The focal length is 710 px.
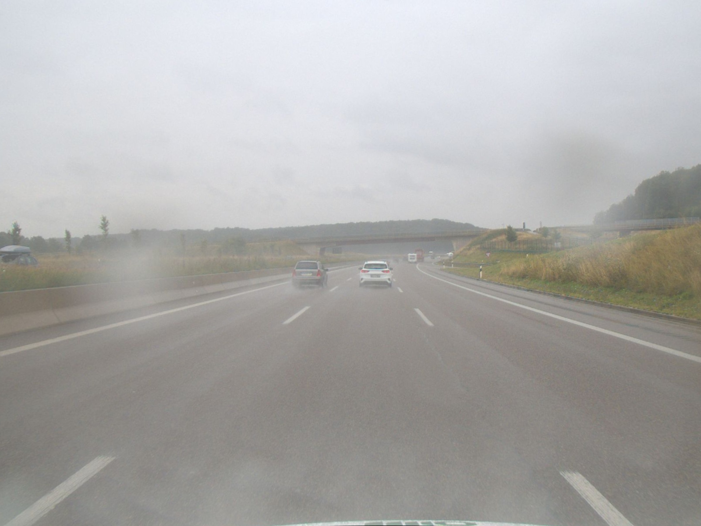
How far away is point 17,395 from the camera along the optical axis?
7.94m

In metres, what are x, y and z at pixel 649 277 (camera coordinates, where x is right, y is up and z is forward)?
(12.86, -0.60, 29.91)

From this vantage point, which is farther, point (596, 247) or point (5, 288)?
point (596, 247)

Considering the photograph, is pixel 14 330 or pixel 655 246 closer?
pixel 14 330

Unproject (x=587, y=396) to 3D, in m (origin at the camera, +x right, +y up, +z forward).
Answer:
(2.73, -1.47, 8.04)

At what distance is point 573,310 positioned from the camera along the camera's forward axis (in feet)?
72.5

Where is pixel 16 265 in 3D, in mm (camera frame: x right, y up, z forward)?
(-7249, -60, 15735)

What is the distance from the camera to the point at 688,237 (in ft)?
103

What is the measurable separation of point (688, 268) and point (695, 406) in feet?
72.6

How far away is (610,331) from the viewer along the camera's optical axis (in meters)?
15.5

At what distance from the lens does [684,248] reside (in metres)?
30.5

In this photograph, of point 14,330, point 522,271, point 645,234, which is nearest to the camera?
point 14,330

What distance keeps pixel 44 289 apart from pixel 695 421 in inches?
573

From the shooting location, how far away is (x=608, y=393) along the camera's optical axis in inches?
322

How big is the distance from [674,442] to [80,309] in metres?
14.6

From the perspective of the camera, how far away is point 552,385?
28.5 feet

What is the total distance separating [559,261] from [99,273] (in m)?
31.3

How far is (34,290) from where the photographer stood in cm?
1599

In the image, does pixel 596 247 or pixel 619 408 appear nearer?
pixel 619 408

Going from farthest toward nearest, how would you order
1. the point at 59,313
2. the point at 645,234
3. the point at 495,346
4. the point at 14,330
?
the point at 645,234 → the point at 59,313 → the point at 14,330 → the point at 495,346

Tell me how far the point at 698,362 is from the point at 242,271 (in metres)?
31.8

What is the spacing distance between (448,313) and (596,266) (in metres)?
20.5

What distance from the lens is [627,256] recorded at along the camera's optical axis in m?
36.5
